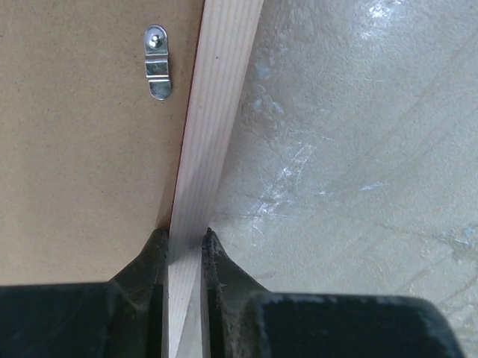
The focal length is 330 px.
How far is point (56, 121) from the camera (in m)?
0.123
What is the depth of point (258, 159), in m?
0.136
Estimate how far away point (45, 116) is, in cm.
12.2
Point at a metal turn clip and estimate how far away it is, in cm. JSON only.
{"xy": [156, 63], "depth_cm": 10.8}
